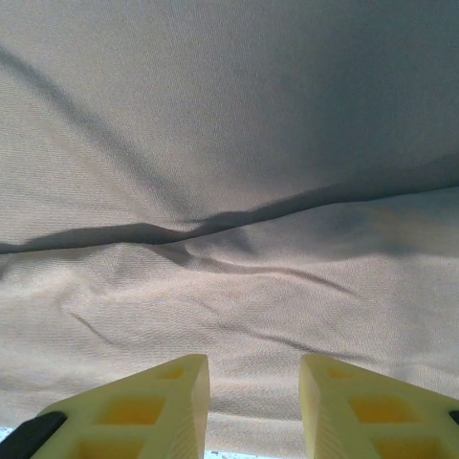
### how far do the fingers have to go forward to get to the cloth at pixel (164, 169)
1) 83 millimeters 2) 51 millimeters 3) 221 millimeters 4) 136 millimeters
2

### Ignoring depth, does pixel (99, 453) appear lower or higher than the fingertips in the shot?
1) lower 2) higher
1

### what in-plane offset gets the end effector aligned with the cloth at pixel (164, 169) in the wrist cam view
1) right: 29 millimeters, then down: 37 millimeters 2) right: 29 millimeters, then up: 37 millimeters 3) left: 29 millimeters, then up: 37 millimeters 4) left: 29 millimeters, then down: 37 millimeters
3

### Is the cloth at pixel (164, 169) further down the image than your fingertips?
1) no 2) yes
1

